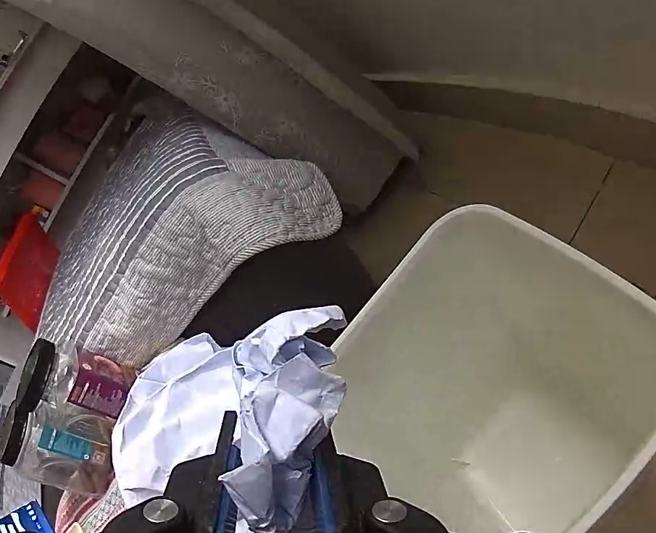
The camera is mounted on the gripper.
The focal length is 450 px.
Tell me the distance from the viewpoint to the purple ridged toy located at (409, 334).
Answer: I'd need a view that shows the purple ridged toy, and this one doesn't.
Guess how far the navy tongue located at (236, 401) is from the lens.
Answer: I'd need a view that shows the navy tongue, and this one doesn't.
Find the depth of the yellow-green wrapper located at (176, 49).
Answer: There isn't a yellow-green wrapper in this view.
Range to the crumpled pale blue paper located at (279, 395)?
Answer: 10.3cm
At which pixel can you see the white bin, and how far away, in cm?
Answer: (533, 366), 41.7cm
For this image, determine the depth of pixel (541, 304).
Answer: 33.7cm
